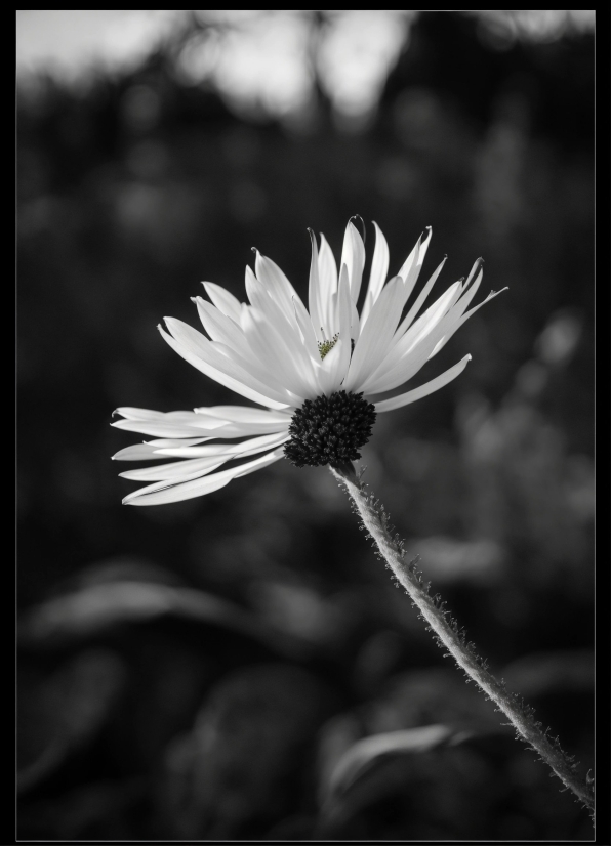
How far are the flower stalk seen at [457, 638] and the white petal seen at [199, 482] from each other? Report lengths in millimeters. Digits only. 56
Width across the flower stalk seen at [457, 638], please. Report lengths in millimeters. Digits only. 4
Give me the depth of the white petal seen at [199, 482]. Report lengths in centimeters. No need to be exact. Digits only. 19
